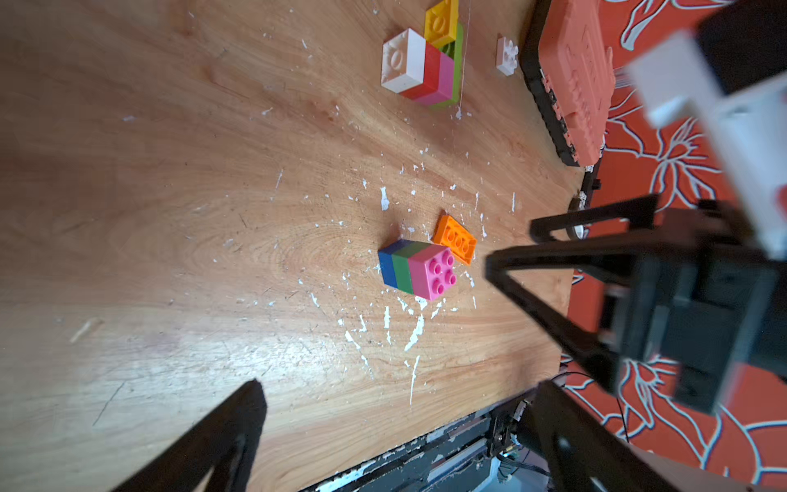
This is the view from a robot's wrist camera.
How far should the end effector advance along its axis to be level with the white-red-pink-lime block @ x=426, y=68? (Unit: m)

About 0.192m, forward only.

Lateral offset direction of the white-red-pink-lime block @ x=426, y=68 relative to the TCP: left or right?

For the white-red-pink-lime block @ x=426, y=68, it's right.

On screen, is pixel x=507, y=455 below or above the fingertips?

Pixel x=507, y=455 appears below the fingertips in the frame.

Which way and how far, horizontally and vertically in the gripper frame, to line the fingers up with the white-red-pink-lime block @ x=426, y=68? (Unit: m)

It's 0.023m to the right and 0.102m up in the gripper's frame.

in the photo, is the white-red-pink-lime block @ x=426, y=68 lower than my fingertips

No.

